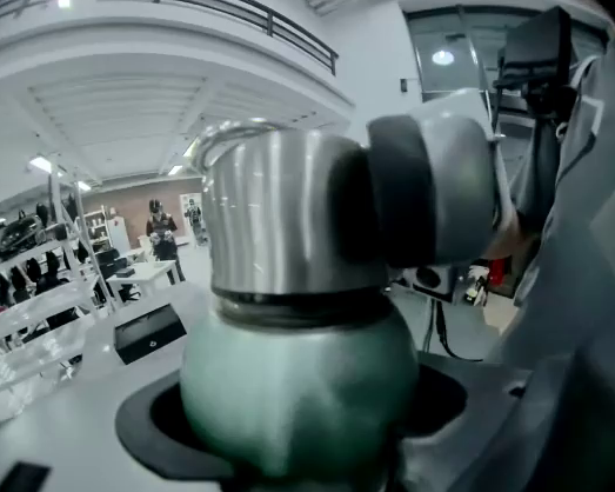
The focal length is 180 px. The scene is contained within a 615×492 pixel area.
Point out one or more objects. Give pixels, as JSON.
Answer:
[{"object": "cup", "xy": [300, 404]}]

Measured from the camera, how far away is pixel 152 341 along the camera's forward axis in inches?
16.55

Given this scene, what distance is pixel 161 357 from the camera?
405 mm

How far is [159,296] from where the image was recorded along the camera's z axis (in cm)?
75.9

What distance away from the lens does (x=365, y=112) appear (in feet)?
8.03

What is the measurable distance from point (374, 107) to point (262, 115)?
1.88 metres

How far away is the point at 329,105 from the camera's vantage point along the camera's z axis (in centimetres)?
215.0

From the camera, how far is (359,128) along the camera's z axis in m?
2.60

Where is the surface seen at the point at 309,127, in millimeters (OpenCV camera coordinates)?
(63, -2239, 3068)

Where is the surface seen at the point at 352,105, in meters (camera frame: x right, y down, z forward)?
(0.746, -2.318, 2.512)

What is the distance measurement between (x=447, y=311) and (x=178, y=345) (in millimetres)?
2571

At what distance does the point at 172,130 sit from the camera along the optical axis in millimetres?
2414

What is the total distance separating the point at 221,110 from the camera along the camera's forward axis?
2.29 meters

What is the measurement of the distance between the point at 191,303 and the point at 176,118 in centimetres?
310.7
